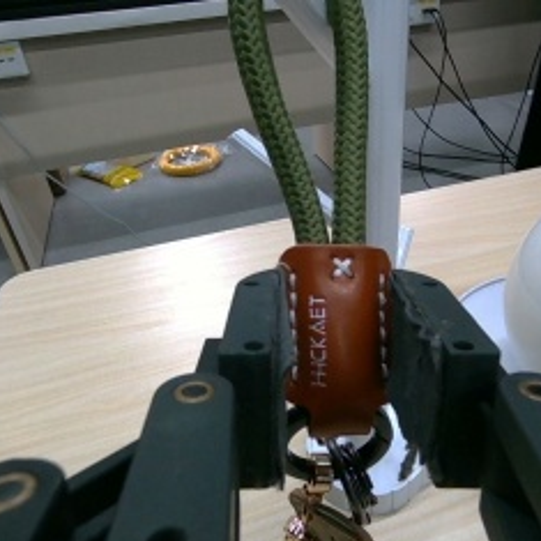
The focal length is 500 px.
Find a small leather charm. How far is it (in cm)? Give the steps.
Position in the image: (339, 275)
Endpoints: (336, 245), (336, 436)
Size in the image = 436 - 245 = 191 px
True size ≈ 3.5 cm
Depth = focal length × true size / size in the image = 500 × 3.5 / 191 = 9.2 cm
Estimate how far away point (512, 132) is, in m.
1.804
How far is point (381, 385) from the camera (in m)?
0.093
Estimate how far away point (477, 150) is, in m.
1.836
